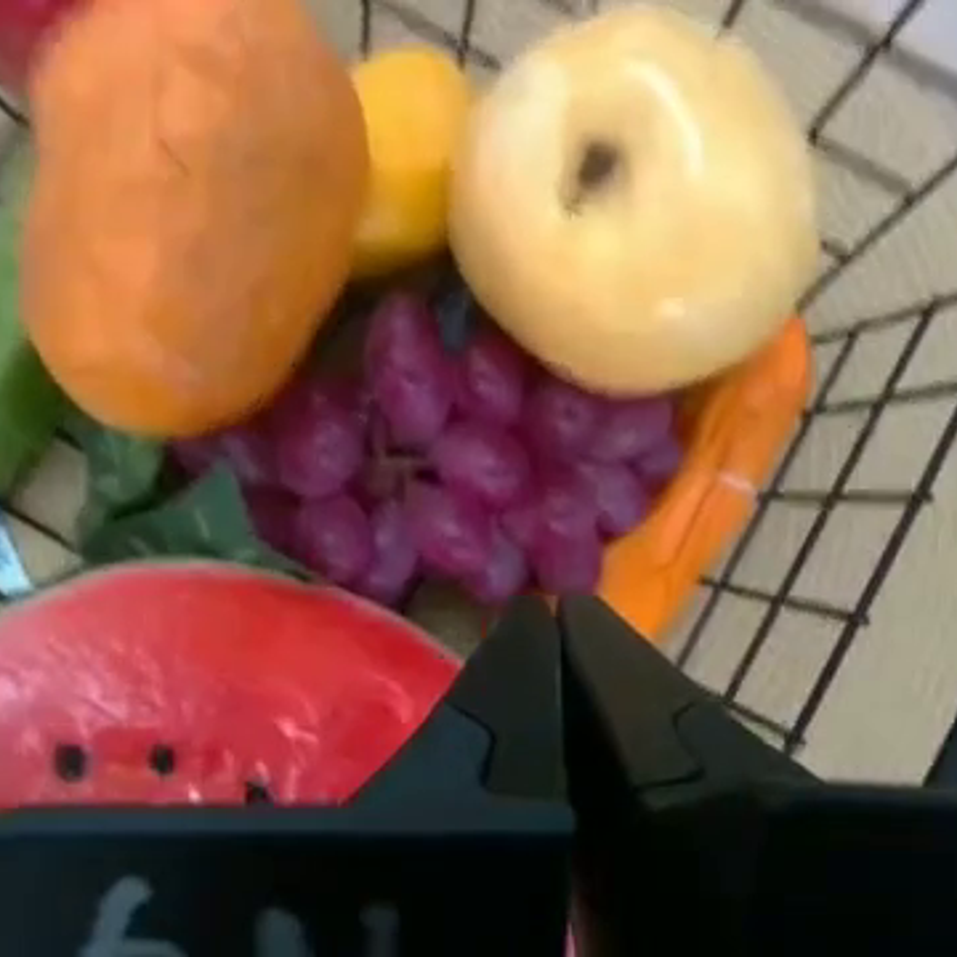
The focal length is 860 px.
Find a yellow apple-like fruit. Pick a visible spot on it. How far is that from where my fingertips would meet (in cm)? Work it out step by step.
Where the fingertips would meet: pixel (538, 626), depth ≈ 10.9 cm
Yellow apple-like fruit: pixel (631, 187), depth ≈ 16.3 cm
Ahead = object depth − fingertip depth = 16.3 − 10.9 = 5.4 cm
Right of the fingertips ≈ 2.3 cm
Down from the fingertips ≈ -7.4 cm
Straight-line distance = √(ahead² + right² + down²) = √(5.4² + 2.3² + (-7.4)²) = 9.4 cm
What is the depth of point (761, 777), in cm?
6.1
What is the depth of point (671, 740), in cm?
6.7
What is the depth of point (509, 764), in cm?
6.3
